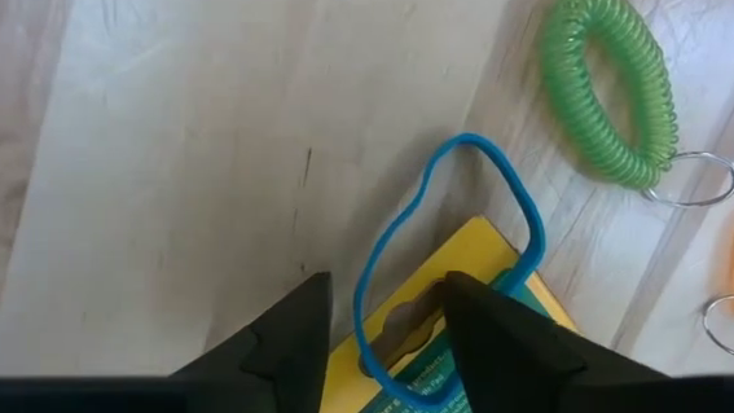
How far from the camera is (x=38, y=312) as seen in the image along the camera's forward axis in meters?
0.09

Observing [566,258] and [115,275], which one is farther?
[566,258]

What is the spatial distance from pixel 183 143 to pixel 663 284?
161 millimetres

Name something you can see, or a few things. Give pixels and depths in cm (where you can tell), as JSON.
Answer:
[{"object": "yellow card packet", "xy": [486, 245], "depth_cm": 10.5}, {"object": "blue rubber band", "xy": [455, 149]}, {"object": "green coil ring", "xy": [611, 91]}]

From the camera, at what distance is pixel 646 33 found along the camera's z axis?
0.369 ft

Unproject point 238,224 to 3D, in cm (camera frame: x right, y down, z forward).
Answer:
(-2.9, 0.4, 9.5)

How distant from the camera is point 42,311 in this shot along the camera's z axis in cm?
8.5

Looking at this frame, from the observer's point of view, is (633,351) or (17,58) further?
(633,351)

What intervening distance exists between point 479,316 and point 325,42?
0.218 ft

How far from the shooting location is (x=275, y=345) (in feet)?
0.22

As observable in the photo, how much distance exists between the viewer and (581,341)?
0.228ft

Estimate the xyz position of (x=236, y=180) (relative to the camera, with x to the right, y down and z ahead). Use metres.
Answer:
(-0.029, -0.006, 0.093)

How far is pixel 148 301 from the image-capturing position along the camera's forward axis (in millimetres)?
92

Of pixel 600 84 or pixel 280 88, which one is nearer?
pixel 280 88

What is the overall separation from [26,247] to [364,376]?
0.08 metres

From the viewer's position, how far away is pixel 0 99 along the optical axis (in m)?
0.07

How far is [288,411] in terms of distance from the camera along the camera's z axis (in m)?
0.06
